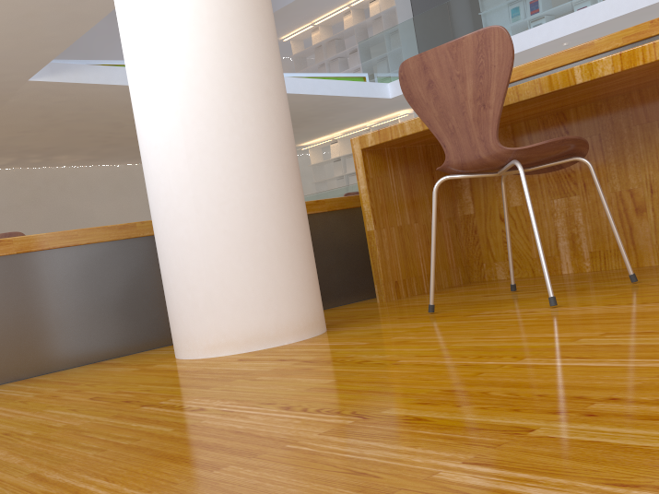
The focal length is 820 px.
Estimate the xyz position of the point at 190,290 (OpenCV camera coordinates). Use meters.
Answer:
(-0.36, 0.11, 2.12)

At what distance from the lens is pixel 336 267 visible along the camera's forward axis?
311 centimetres

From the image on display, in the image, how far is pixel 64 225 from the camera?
13616 millimetres

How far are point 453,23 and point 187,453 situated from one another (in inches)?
408

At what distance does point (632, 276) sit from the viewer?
2.16 m

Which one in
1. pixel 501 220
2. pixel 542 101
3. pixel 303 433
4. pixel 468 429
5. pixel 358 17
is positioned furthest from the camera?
pixel 358 17

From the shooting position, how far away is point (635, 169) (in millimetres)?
2592

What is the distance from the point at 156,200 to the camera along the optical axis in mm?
2175

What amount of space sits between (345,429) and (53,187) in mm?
13388

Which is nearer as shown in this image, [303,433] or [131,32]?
[303,433]

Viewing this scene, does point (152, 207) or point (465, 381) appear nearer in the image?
point (465, 381)

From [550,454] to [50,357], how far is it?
1.93m

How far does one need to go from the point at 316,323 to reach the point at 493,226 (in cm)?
112

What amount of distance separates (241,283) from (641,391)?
1260 mm

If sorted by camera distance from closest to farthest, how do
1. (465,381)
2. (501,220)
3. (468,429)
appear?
(468,429), (465,381), (501,220)

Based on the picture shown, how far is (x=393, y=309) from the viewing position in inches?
103

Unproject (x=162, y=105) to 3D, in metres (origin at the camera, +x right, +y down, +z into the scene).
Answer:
(-0.43, -0.36, 2.11)

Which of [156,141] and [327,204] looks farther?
[327,204]

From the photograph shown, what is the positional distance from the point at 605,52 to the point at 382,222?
0.94 meters

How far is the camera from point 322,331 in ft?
7.34

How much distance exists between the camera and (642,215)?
2592 millimetres

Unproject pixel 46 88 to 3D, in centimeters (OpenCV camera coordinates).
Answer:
(-321, -179, 932)

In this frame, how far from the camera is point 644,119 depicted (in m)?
2.55
